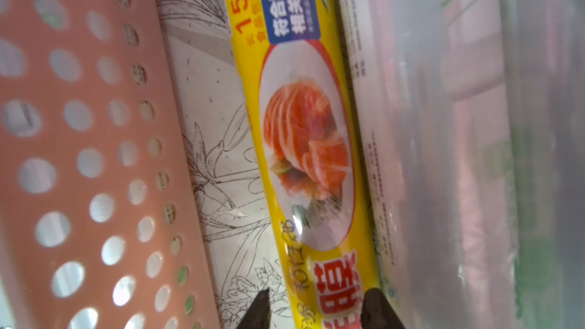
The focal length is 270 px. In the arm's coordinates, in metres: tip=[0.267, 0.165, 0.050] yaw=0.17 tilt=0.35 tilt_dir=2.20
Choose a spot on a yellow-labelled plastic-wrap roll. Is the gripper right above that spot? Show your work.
Yellow-labelled plastic-wrap roll: at (307, 134)
Spot straight below the gripper: (321, 299)
Offset right in the picture ≈ -0.005 m
Offset up in the picture ≈ 0.057 m
Picture right, in the arm's axes = (cos(yaw), sin(yaw)) = (cos(0.17), sin(0.17)) = (0.986, 0.169)
Picture up, in the arm's axes = (-sin(yaw), cos(yaw)) = (-0.169, 0.986)
Move = offset right × picture right + offset up × picture up = -0.005 × (0.986, 0.169) + 0.057 × (-0.169, 0.986) = (-0.015, 0.055) m
Goal = tip + move = (0.267, 0.165) + (-0.015, 0.055) = (0.252, 0.220) m
Length of the move = √((-0.015)² + 0.055²) = 0.057 m
Lined up (within 0.02 m)? 0.057 ≥ 0.02, so no
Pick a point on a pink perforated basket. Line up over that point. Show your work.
Pink perforated basket: at (56, 143)
Spot straight below the gripper: (321, 299)
Offset right in the picture ≈ -0.074 m
Offset up in the picture ≈ 0.055 m
Picture right, in the arm's axes = (cos(yaw), sin(yaw)) = (cos(0.17), sin(0.17)) = (0.986, 0.169)
Picture up, in the arm's axes = (-sin(yaw), cos(yaw)) = (-0.169, 0.986)
Move = offset right × picture right + offset up × picture up = -0.074 × (0.986, 0.169) + 0.055 × (-0.169, 0.986) = (-0.082, 0.042) m
Goal = tip + move = (0.267, 0.165) + (-0.082, 0.042) = (0.185, 0.207) m
Length of the move = √((-0.082)² + 0.042²) = 0.092 m
Lined up to begin with (within 0.02 m)? 0.092 ≥ 0.02, so no
